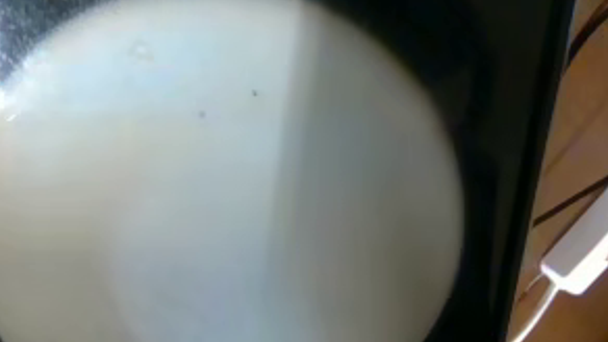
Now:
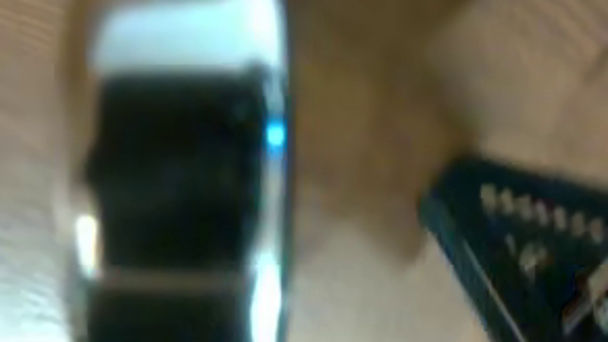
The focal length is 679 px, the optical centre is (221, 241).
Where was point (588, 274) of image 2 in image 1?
moved
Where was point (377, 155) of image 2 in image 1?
hidden
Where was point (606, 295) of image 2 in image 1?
moved
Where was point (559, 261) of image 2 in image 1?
moved
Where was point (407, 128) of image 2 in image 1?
hidden
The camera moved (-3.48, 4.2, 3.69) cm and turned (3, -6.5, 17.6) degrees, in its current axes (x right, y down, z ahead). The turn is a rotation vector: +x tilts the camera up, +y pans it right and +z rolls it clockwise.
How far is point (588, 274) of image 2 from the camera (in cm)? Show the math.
Match in image 1: it moved, so can't triangulate
Estimated depth ≈ 20.1 cm
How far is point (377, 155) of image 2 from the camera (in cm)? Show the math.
Match in image 1: hidden, so can't triangulate
Estimated depth ≈ 27.4 cm
